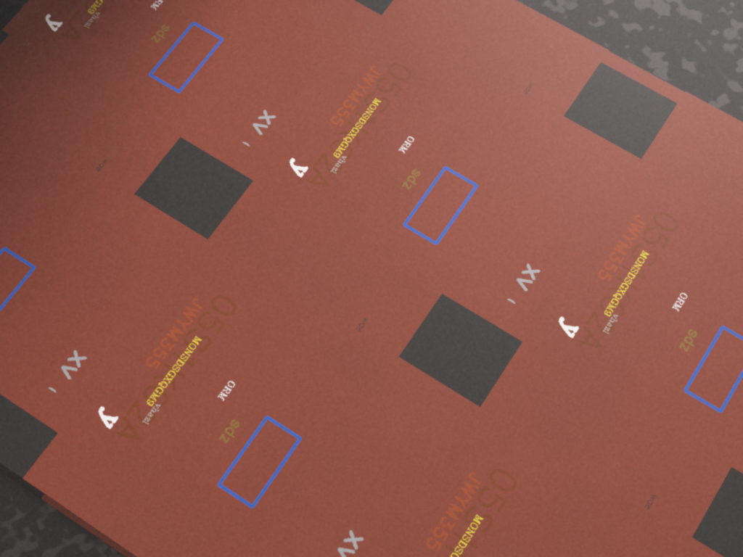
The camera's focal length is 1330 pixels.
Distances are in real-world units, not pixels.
distance pixel (584, 349) to pixel (336, 252): 6.2 cm.
pixel (336, 252) z-depth: 31.6 cm.
Euclidean distance pixel (585, 249) to pixel (509, 39): 6.1 cm.
estimated depth of pixel (509, 39): 34.0 cm.
